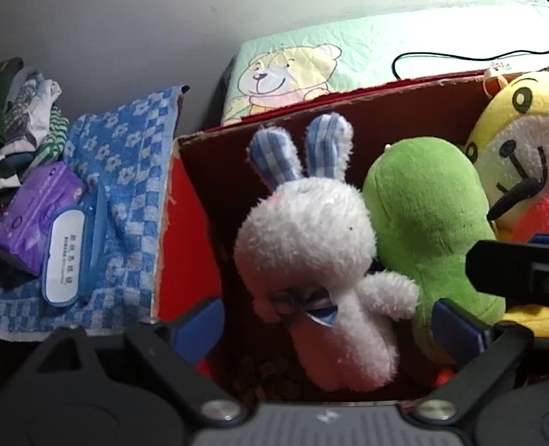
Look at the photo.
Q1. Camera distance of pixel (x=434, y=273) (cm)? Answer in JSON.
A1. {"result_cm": 17.1}

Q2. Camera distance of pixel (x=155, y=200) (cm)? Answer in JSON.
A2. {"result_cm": 44.0}

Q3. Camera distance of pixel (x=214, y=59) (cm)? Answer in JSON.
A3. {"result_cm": 62.9}

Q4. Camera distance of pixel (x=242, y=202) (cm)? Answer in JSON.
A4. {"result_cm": 29.1}

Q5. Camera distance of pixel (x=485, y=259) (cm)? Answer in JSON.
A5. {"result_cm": 10.5}

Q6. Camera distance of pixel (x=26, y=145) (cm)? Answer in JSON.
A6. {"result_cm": 48.1}

